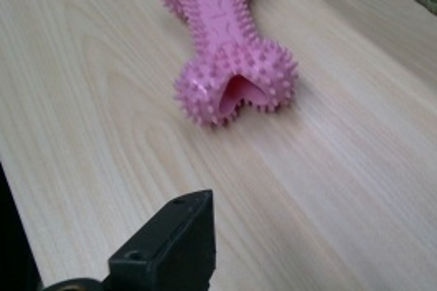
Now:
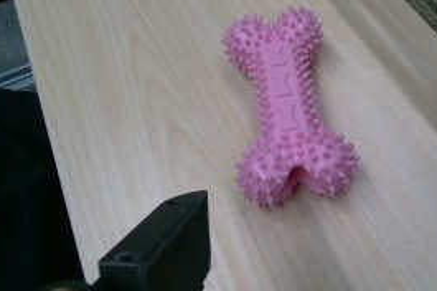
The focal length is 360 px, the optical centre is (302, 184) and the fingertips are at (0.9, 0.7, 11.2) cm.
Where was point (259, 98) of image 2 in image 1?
[193, 22]
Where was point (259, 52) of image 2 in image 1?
out of view
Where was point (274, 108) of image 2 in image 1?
[209, 28]
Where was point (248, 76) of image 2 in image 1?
[184, 17]
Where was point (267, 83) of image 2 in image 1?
[201, 8]
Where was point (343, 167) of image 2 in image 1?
[281, 69]
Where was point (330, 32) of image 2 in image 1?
out of view
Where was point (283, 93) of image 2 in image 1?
[216, 14]
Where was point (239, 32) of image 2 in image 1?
out of view
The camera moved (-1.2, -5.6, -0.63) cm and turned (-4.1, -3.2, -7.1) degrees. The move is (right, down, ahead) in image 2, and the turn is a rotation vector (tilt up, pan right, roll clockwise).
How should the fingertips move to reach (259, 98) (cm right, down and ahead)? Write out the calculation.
In image 1: (193, 22)
Lens distortion: small
Without the rotation = (193, 22) rotated by (4.1, 3.2, 7.1) degrees = (234, -19)
Parallax in y = -19 − 98 = -117 px
Pixels from centre = -19 − 184 = -203 px
Depth = (focal length × move down − pixels from centre × move ahead) / parallax = (360 × (-5.6) − (-203) × (-0.63)) / (-117) = (-2016 − 127.89) / (-117) = -2143.89 / (-117) = 18.3 cm
Right of the camera = (x − centre x) × depth / focal length = (259 − 302) × 18.3 / 360 = -2.2 cm
Down from the camera = (y − centre y) × depth / focal length = (98 − 184) × 18.3 / 360 = -4.4 cm
From the fingertips = (right, down, depth) − fingertips = (-2.2, -4.4, 18.3) − (0.9, 0.7, 11.2) = (-3.1, -5.1, 7.1) cm
Between the fingers? no
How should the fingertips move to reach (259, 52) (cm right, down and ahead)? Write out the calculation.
In image 1: out of view, so can't triangulate
Depth ≈ 19.5 cm
Right of the camera = (x − centre x) × depth / focal length = (259 − 302) × 19.5 / 360 = -2.3 cm
Down from the camera = (y − centre y) × depth / focal length = (52 − 184) × 19.5 / 360 = -7.2 cm
From the fingertips = (right, down, depth) − fingertips = (-2.3, -7.2, 19.5) − (0.9, 0.7, 11.2) = (-3.2, -7.9, 8.3) cm
Between the fingers? no
